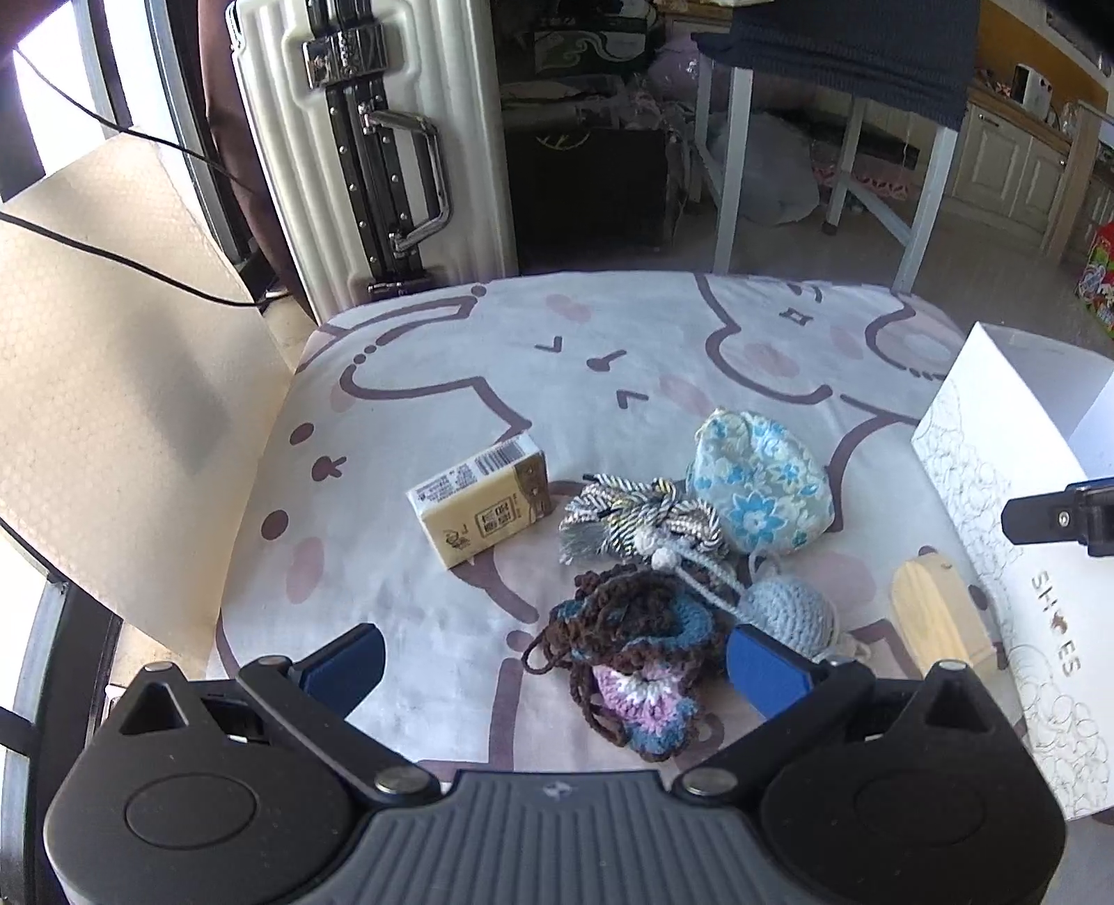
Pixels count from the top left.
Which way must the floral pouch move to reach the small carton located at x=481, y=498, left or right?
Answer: left
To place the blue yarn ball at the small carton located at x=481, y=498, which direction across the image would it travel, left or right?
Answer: left
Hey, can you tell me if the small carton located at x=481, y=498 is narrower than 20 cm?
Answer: yes
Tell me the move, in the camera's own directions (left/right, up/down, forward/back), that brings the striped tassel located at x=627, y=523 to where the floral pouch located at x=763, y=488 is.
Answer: 8 cm to the right, then 2 cm up, then 2 cm forward
